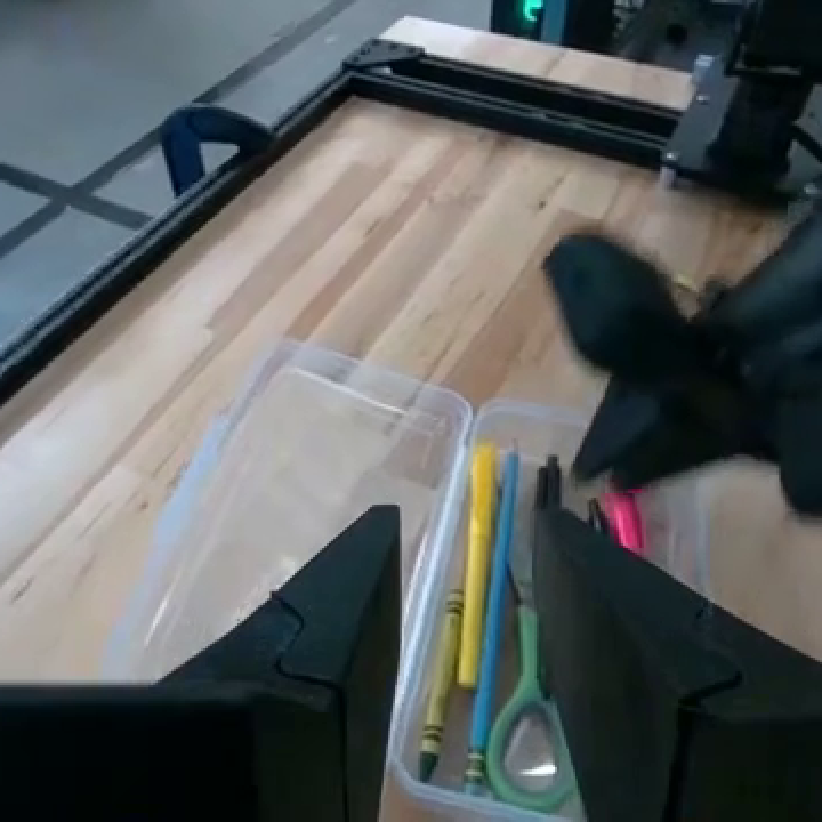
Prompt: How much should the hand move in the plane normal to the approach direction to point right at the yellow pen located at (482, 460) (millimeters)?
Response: right by 32, down by 116

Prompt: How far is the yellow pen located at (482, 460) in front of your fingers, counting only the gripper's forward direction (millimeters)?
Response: 303

